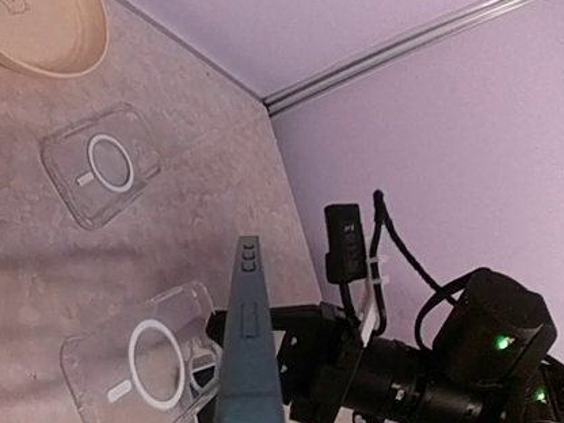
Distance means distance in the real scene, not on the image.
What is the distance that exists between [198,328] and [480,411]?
0.812 ft

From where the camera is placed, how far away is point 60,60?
14.44 inches

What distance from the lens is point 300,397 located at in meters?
0.295

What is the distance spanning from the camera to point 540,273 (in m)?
0.687

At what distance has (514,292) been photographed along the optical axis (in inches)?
11.55

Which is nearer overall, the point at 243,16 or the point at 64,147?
the point at 64,147

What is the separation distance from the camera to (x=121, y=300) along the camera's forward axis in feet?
1.137

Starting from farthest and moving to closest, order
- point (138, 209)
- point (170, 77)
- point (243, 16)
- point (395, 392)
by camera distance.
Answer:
point (243, 16)
point (170, 77)
point (138, 209)
point (395, 392)

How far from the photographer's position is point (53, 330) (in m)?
0.277

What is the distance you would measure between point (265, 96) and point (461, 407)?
703mm

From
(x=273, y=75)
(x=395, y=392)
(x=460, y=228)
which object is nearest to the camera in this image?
(x=395, y=392)

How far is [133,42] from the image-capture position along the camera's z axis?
50.7 cm

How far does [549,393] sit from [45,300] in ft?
1.197

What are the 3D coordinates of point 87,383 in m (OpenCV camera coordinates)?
(-0.127, 0.113, 0.284)

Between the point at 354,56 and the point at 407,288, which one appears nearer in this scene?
the point at 407,288

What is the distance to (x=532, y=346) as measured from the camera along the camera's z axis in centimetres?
27.1

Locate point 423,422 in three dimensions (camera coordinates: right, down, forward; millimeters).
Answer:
(104, 149, 311)

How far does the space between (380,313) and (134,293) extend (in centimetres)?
19.1

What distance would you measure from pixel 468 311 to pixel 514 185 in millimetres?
528

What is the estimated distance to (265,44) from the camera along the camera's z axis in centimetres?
73.3

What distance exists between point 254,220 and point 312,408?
1.175ft

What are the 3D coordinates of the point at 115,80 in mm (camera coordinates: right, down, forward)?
(-164, -131, 446)
